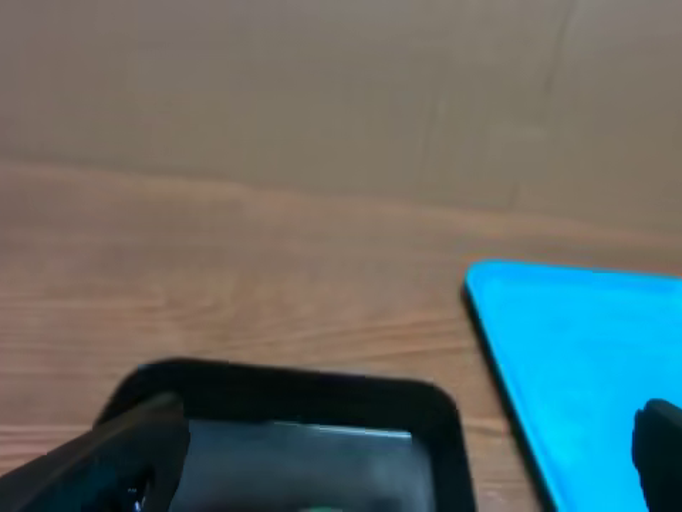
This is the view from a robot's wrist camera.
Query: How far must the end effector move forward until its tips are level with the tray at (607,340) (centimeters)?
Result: 28.0 centimeters
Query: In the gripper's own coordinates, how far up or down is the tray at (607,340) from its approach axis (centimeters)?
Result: down: 18.6 centimeters
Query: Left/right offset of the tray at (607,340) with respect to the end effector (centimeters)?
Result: right: 18.2 centimeters
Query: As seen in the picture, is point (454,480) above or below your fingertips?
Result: below
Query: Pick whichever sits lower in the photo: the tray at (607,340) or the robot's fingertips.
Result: the robot's fingertips
